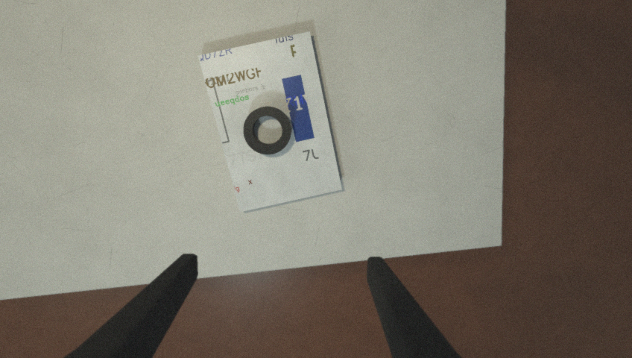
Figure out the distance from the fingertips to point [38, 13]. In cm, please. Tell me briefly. Something like 44.1 centimeters.
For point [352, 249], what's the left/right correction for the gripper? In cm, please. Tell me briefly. Something like 6.8 centimeters right.
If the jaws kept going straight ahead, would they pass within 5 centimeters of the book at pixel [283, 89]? no
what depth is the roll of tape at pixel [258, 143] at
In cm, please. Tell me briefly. About 40.9 centimeters.
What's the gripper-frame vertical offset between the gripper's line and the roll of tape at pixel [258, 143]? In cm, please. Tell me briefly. Roughly 1.3 centimeters up.
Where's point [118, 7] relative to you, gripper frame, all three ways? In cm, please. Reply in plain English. 19.1 centimeters left, 15.6 centimeters up and 31.3 centimeters forward from the fingertips.
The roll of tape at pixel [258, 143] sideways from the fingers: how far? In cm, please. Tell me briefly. 4.2 centimeters left.
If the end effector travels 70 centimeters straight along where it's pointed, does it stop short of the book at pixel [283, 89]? no
